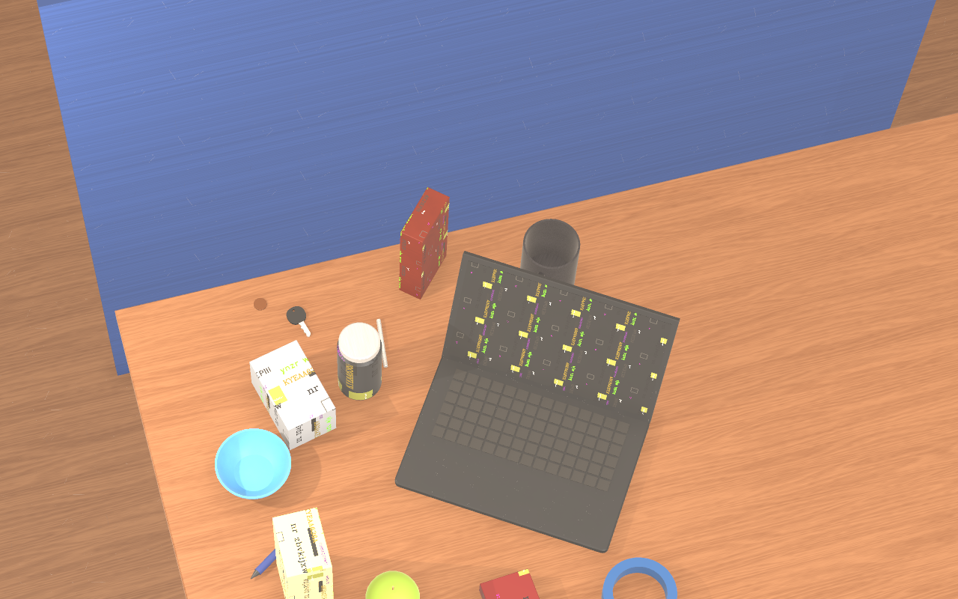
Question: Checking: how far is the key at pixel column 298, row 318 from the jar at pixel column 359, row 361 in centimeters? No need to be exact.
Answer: 20 cm.

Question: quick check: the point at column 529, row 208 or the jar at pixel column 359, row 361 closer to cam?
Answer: The jar at pixel column 359, row 361.

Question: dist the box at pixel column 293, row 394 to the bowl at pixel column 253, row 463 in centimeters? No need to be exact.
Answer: 12 cm.

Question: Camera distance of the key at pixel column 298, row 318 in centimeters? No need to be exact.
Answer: 356 cm.

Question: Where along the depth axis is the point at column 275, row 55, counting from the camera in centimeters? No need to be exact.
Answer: 347 cm.

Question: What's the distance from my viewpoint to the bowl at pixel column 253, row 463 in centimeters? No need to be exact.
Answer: 345 cm.

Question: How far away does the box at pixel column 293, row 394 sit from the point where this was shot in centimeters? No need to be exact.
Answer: 343 cm.

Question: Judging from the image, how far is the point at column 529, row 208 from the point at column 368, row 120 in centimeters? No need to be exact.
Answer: 49 cm.

